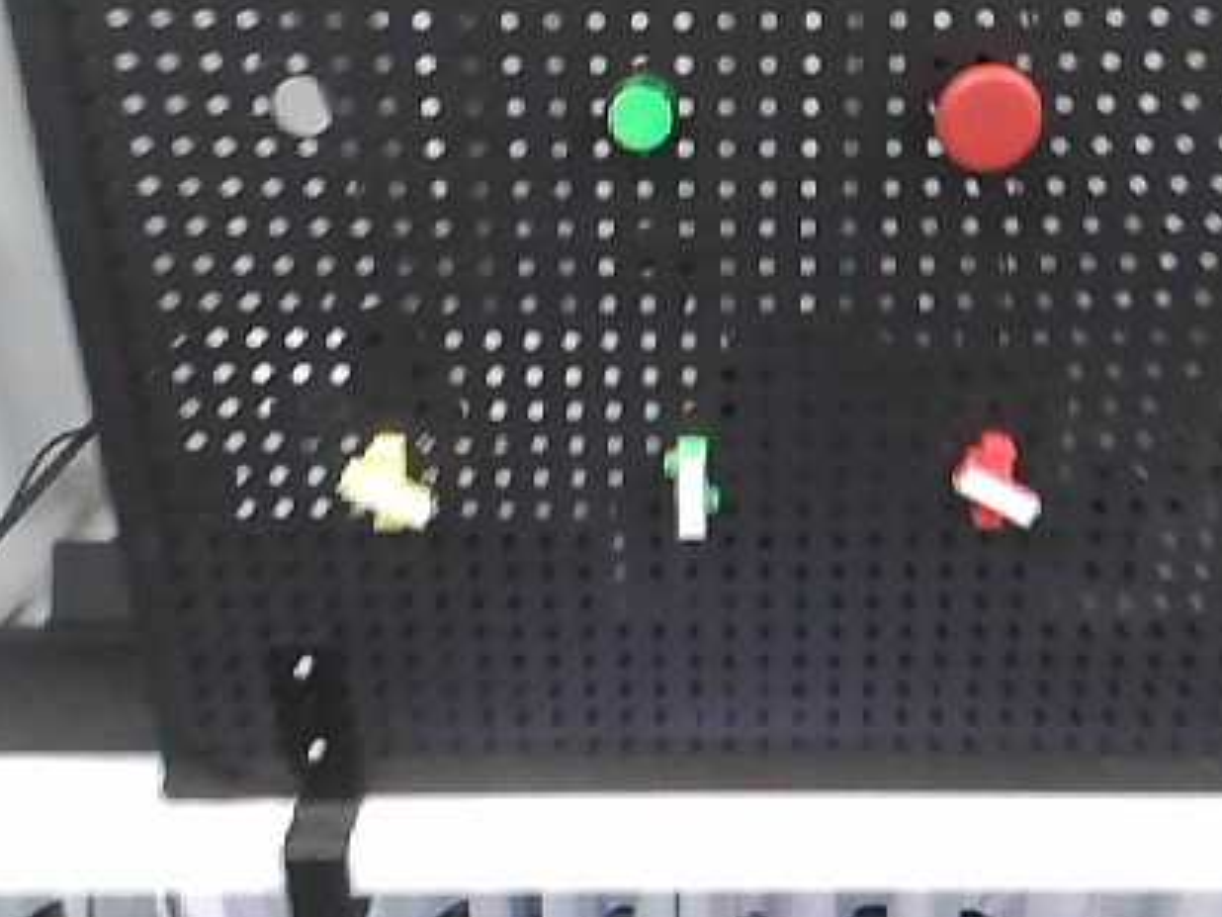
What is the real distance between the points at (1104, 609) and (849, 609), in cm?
11.4
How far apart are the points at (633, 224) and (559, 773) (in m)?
0.278
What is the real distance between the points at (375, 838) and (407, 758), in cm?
3.9
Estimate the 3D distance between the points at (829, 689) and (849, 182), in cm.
24.2
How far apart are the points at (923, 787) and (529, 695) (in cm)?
19.4
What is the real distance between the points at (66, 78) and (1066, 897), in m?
1.374
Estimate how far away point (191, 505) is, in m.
0.649
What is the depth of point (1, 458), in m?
1.433
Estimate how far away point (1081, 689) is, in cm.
68.3
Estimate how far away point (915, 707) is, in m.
0.687
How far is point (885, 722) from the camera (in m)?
0.697
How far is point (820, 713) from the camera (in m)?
0.694
